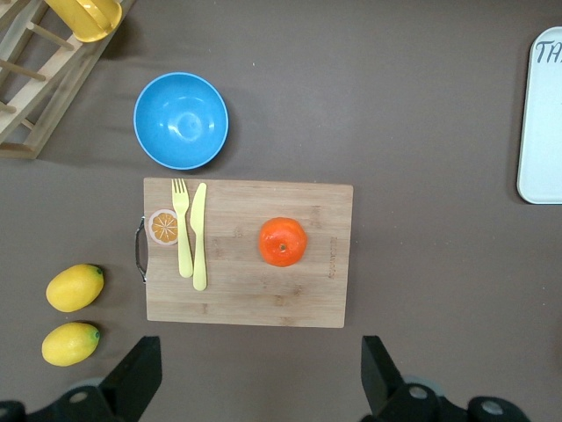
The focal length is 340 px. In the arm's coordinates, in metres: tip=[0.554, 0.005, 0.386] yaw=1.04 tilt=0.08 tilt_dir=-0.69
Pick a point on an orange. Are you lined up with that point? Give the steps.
Orange: pixel (284, 239)
Going straight down, the gripper lands at: (280, 212)
Offset right in the picture ≈ 0.006 m
Offset up in the picture ≈ -0.029 m
Picture right, in the arm's axes = (cos(yaw), sin(yaw)) = (cos(1.04), sin(1.04)) = (0.506, 0.862)
Picture up, in the arm's axes = (-sin(yaw), cos(yaw)) = (-0.862, 0.506)
Move = offset right * picture right + offset up * picture up = 0.006 * (0.506, 0.862) + (-0.029) * (-0.862, 0.506) = (0.028, -0.010) m
Target = tip + move = (0.554, 0.005) + (0.028, -0.010) = (0.582, -0.005) m
Length of the move = sqrt(0.028^2 + (-0.010)^2) = 0.030 m
Lined up (within 0.02 m)? 0.030 >= 0.02, so no
